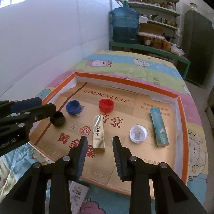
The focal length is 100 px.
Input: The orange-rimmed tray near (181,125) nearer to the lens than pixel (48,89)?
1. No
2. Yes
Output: 2
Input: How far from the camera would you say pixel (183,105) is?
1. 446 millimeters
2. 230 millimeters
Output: 2
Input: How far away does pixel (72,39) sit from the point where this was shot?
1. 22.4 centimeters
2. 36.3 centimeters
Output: 2
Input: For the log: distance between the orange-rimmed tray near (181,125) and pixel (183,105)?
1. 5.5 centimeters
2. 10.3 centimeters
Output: 2
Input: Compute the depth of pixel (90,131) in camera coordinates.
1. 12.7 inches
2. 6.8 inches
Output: 2
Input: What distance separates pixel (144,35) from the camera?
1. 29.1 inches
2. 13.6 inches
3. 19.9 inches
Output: 1
